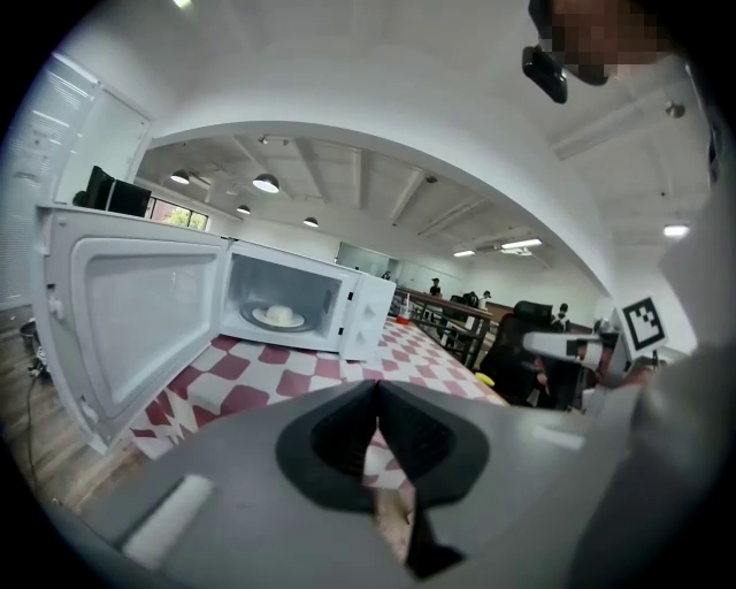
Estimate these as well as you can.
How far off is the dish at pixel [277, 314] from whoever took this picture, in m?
0.472
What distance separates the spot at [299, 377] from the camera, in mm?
356
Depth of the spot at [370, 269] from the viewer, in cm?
521.1
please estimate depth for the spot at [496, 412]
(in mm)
55
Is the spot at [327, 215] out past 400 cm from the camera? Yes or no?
Yes
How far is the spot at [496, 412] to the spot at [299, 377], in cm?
39.5
